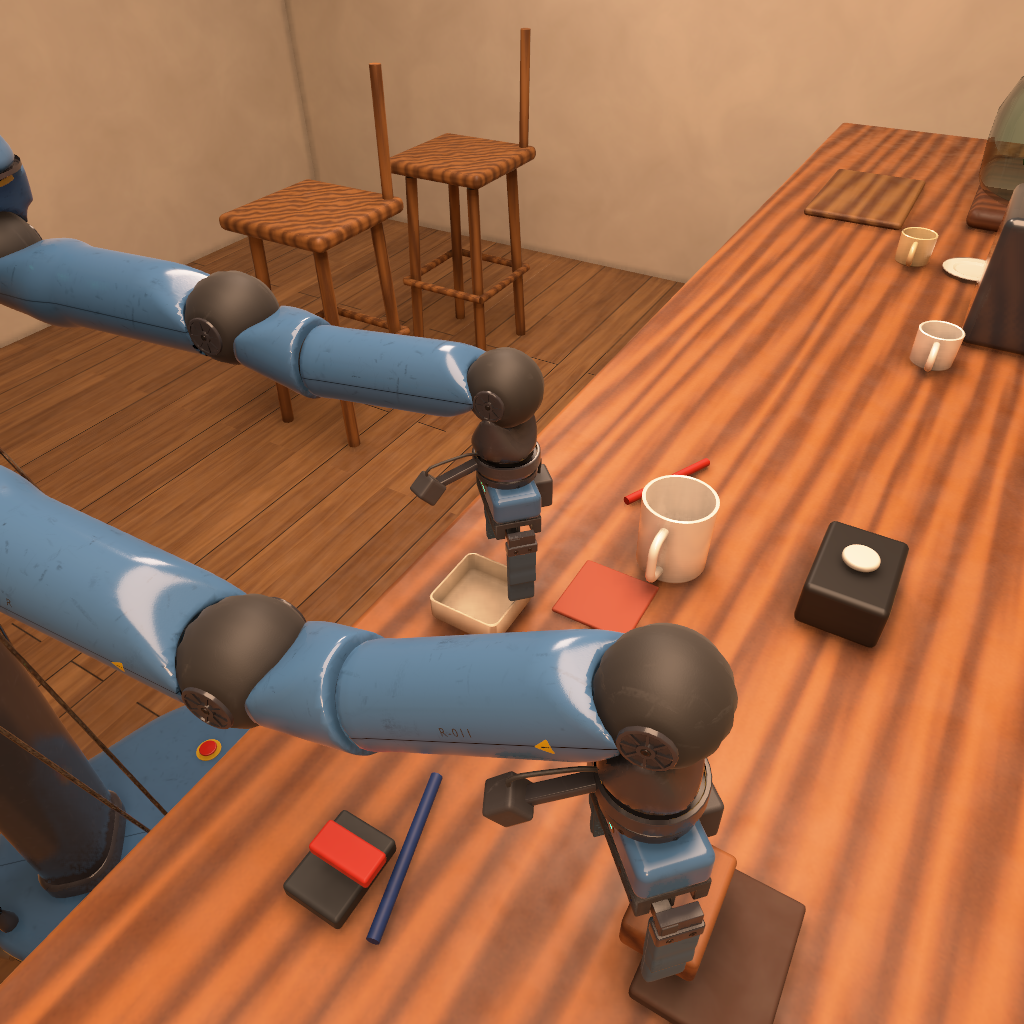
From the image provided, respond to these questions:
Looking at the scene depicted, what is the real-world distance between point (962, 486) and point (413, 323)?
2521 mm

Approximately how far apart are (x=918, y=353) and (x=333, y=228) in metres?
1.67

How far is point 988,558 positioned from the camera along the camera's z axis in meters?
0.94

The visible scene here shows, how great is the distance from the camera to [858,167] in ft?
6.91

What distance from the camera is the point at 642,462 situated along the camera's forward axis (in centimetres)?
110.0

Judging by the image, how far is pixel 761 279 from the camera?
1.56 metres

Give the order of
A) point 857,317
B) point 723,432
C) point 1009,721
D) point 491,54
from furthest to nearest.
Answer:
point 491,54, point 857,317, point 723,432, point 1009,721

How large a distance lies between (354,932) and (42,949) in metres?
0.25

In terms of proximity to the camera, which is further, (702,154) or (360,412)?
(702,154)

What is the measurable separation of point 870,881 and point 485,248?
390.3 centimetres

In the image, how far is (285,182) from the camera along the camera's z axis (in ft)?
14.44

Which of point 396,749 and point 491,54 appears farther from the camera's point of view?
point 491,54

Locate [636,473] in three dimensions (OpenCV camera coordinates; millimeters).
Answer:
(175, -54, 1081)

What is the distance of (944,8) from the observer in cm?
267.8

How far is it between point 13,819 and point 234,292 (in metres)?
0.90

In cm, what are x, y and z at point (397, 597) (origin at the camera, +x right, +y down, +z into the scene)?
(-13.5, 10.1, 90.6)

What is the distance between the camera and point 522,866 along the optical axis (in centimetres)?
66.3

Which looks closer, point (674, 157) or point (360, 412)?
point (360, 412)

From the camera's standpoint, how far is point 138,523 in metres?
2.45

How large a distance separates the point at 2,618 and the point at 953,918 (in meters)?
2.35

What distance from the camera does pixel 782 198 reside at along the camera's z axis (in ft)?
6.32

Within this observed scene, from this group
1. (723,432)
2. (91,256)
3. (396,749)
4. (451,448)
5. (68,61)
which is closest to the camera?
(396,749)

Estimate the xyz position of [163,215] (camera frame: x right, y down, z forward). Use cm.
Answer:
(-173.0, -147.2, 380.7)
